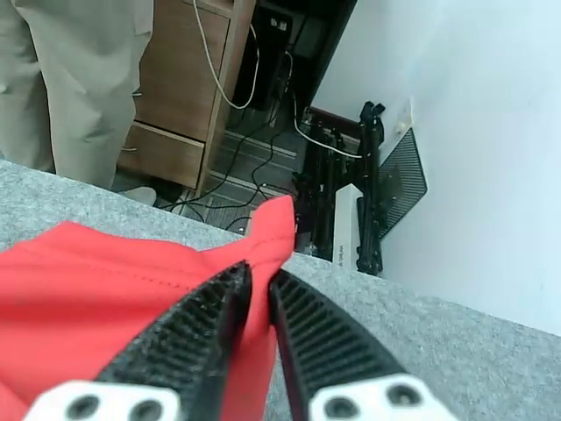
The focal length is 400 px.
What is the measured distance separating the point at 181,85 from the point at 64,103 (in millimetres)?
283

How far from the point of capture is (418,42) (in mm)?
1124

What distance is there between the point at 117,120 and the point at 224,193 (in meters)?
0.50

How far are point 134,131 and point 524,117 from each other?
853 mm

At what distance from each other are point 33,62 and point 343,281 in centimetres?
64.9

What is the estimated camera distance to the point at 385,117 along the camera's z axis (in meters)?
1.28

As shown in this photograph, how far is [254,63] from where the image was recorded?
4.057ft

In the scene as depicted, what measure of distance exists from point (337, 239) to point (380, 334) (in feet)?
2.40

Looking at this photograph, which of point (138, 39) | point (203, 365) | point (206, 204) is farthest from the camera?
point (206, 204)

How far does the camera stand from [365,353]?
91mm

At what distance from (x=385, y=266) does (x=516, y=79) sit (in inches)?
21.14

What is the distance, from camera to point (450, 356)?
1.162 ft

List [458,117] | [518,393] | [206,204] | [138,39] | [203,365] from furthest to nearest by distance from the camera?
[206,204]
[458,117]
[138,39]
[518,393]
[203,365]

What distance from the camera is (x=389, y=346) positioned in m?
0.35

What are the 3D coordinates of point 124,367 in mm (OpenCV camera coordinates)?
(-32, 34, 85)

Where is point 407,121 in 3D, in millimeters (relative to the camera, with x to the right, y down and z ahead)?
(366, -235, 1107)

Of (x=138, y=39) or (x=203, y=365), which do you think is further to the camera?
(x=138, y=39)

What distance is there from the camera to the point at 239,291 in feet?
0.40

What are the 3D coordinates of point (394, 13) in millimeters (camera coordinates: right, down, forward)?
(324, -525, 1091)

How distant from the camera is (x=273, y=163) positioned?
133.2 cm

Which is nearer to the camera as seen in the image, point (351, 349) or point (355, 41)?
point (351, 349)

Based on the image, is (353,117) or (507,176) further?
(353,117)

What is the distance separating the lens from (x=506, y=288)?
64.1 cm
